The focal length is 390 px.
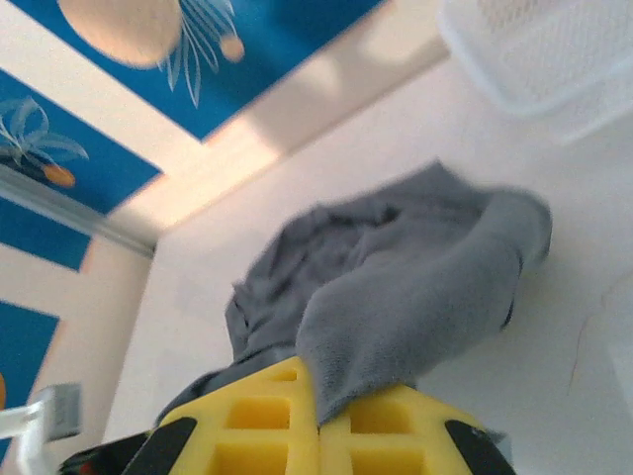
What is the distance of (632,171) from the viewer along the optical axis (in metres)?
0.349

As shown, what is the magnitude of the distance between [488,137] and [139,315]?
77.4 centimetres

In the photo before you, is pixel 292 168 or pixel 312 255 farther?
pixel 292 168

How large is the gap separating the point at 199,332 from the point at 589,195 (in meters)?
0.595

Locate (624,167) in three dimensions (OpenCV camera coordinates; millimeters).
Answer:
(285, -64, 353)

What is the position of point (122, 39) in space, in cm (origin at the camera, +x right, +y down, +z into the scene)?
(-28.4, -29.3, 56.8)

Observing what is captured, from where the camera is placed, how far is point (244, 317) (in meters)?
0.569

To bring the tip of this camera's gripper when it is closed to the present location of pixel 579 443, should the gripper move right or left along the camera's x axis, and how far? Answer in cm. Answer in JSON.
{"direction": "right", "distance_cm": 19.7}

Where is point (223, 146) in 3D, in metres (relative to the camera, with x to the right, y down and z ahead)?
(-0.174, -0.172, 0.738)

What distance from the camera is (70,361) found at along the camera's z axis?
2.589 ft

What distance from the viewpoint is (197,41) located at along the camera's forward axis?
570mm

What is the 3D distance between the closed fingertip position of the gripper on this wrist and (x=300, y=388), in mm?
20

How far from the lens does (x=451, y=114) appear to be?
1.714 feet

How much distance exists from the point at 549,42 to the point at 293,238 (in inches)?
15.74

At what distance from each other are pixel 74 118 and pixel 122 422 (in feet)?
1.834

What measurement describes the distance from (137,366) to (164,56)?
1.881ft

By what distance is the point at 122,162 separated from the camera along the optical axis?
30.61 inches

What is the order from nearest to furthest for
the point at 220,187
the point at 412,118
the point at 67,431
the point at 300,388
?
the point at 300,388, the point at 67,431, the point at 412,118, the point at 220,187

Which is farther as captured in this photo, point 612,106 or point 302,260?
point 302,260

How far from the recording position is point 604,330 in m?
0.310

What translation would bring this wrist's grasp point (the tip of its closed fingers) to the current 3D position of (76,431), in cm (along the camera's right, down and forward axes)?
(-19.4, 12.4, 21.8)

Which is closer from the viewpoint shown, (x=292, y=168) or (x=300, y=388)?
(x=300, y=388)

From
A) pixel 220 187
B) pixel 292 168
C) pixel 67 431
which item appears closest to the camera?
pixel 67 431

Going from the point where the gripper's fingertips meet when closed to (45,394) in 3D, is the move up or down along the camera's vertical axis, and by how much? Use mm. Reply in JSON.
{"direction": "down", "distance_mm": 91}

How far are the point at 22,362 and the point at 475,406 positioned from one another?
798mm

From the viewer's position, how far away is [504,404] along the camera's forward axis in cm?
33.1

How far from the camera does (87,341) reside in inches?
32.61
